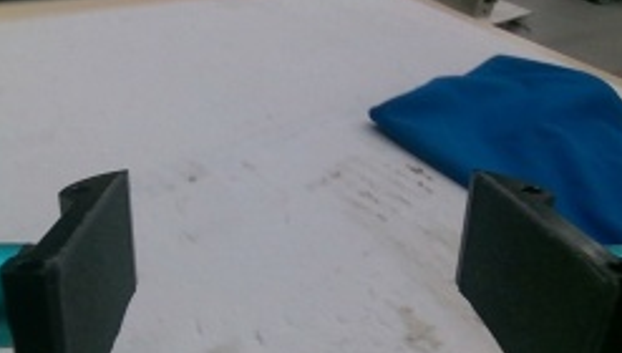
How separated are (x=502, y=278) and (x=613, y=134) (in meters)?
0.334

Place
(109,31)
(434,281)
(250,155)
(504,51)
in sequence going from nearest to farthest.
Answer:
(434,281)
(250,155)
(109,31)
(504,51)

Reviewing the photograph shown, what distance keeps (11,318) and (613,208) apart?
0.317 m

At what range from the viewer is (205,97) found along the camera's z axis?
0.325 metres

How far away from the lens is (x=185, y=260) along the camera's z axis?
209 millimetres

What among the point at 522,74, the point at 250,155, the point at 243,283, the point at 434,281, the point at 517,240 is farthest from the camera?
the point at 522,74

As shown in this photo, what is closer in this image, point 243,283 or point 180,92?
point 243,283

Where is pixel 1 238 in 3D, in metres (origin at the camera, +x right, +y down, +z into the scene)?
(-0.117, 0.023, 0.194)

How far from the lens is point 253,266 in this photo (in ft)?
0.706

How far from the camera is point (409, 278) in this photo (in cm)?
23.3

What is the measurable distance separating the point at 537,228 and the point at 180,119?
0.239m

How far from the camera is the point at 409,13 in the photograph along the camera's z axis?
0.576 m

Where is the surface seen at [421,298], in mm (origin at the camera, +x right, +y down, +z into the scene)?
(44, 49, 224)

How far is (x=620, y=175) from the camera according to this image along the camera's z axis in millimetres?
350

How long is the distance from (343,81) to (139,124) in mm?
160

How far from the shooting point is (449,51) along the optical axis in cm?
50.1

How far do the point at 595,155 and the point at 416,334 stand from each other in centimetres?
21.8

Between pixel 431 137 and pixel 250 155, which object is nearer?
pixel 250 155

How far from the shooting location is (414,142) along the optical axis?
32.1 cm

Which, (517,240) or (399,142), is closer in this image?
(517,240)

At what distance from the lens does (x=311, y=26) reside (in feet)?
1.556

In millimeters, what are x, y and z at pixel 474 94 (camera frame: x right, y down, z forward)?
(107, -54, 380)

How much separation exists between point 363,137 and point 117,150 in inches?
5.62
